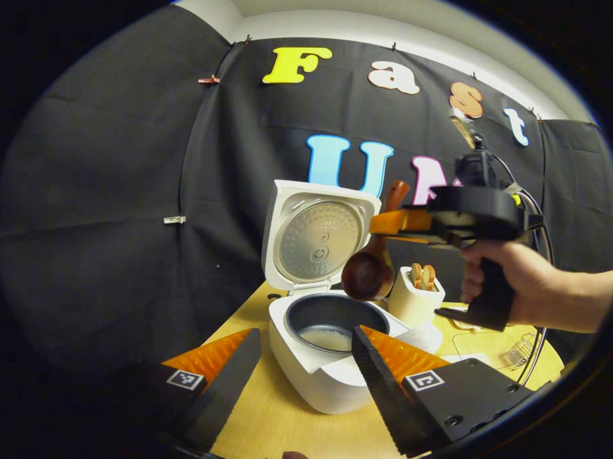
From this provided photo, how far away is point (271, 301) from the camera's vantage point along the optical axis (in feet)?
2.18

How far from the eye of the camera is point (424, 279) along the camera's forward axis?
0.55 m

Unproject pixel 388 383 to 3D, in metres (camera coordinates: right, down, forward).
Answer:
(0.036, 0.076, 0.065)

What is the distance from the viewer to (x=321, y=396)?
8.34 inches

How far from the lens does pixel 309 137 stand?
73.7 centimetres

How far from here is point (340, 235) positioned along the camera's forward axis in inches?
17.17

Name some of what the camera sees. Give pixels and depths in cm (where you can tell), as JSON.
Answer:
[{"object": "chopstick holder", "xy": [418, 299], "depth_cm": 48.8}, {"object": "wooden spoon", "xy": [370, 269]}, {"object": "rice cooker", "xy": [330, 362]}]

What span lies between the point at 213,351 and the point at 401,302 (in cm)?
57.0

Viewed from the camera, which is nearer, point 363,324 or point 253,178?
point 363,324

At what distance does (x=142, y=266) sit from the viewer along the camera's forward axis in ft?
1.94

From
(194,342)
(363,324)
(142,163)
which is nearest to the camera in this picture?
(363,324)

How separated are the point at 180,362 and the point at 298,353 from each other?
9.53 inches

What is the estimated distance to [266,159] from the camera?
2.488ft

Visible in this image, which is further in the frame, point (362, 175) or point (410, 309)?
point (362, 175)

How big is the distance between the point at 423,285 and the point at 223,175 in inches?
32.76

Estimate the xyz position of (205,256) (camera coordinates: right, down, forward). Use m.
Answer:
(-0.422, 0.127, 0.817)

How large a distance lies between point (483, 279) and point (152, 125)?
37.21 inches

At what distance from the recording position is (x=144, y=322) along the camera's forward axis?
1.873 ft
